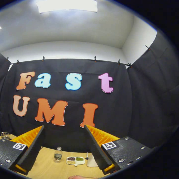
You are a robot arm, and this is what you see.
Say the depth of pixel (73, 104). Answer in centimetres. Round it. 70 cm
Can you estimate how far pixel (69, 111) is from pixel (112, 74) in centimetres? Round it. 65 cm
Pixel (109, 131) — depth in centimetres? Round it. 70 cm
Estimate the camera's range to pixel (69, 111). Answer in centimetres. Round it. 68 cm
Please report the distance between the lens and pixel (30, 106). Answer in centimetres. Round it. 63 cm
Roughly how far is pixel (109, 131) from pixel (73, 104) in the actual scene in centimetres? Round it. 49 cm
